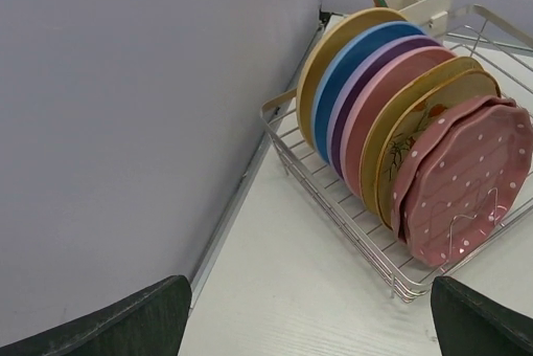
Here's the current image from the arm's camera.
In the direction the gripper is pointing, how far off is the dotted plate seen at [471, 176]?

The forward offset of the dotted plate seen at [471, 176] from the gripper's fingertips along the gripper's pointing direction is 0.244 meters.

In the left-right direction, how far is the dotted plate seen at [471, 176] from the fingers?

Measured left/right from the fingertips, the dotted plate seen at [471, 176] sits 0.160 meters right.

